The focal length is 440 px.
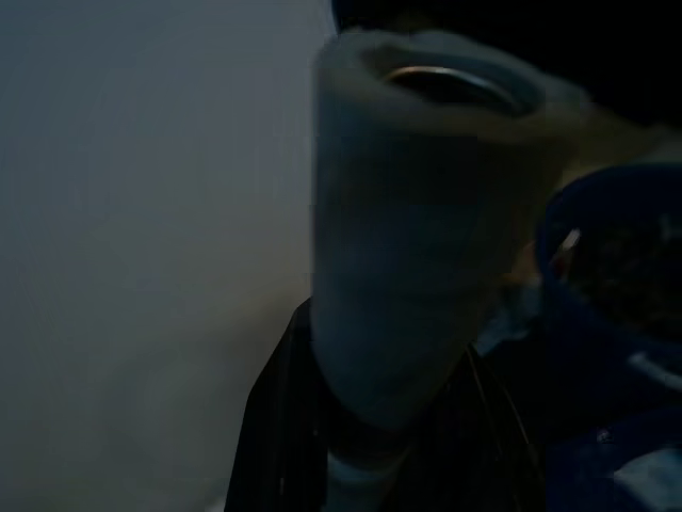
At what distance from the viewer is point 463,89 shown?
0.212 feet

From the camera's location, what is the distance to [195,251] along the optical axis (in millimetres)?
259

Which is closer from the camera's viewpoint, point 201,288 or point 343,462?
point 343,462

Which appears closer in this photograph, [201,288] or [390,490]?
[390,490]

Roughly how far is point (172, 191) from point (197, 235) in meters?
0.03

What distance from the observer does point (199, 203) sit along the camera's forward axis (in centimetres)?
24.1

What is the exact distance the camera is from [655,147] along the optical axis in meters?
0.83

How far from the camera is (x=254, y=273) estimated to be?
291mm

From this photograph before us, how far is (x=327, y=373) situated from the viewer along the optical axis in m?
0.07

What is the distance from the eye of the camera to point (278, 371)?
0.07 metres

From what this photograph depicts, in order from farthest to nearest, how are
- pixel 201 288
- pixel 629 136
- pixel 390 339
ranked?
pixel 629 136
pixel 201 288
pixel 390 339

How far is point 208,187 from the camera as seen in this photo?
0.779 ft

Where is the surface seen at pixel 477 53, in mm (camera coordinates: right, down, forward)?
(21, -31, 66)

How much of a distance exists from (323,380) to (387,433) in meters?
0.02

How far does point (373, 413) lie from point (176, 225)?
202 mm

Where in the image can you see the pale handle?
(421, 225)

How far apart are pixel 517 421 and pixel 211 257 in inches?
8.98

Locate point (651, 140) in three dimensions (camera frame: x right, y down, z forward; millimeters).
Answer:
(611, -228, 850)
